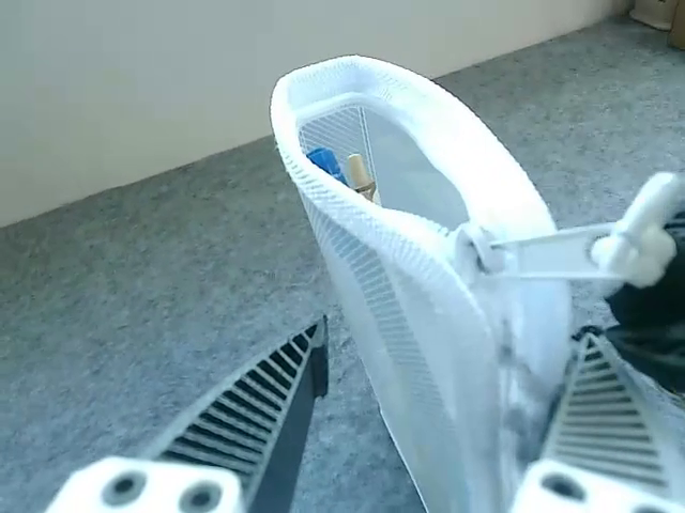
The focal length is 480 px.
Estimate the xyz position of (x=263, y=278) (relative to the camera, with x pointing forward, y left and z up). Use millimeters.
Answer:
(381, 62, -18)

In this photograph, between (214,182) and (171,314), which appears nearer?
(171,314)

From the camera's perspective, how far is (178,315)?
365 millimetres

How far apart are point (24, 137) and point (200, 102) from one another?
0.565 ft

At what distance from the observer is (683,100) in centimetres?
47.1

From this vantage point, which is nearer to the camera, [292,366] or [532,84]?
[292,366]

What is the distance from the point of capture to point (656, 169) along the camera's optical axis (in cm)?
40.5

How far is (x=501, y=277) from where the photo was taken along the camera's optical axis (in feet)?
0.340

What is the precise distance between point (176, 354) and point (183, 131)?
0.894 ft

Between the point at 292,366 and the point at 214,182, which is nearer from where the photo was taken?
the point at 292,366

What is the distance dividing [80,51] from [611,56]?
1.834 ft

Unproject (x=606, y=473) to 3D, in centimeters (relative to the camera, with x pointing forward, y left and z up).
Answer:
(7.4, -4.0, -3.3)

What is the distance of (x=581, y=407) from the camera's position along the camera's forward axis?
3.46 inches

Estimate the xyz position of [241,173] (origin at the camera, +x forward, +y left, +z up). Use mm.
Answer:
(495, 103, 84)

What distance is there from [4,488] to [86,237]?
234 millimetres

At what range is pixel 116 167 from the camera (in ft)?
1.701

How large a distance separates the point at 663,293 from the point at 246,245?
1.136 ft

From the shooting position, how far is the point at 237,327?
13.74 inches

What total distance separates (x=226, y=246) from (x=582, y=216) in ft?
0.950

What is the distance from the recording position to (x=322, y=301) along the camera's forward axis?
0.358 m

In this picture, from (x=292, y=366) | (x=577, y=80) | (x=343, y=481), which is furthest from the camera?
(x=577, y=80)

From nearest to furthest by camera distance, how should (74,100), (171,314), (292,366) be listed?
(292,366)
(171,314)
(74,100)

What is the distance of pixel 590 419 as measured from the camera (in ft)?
0.280
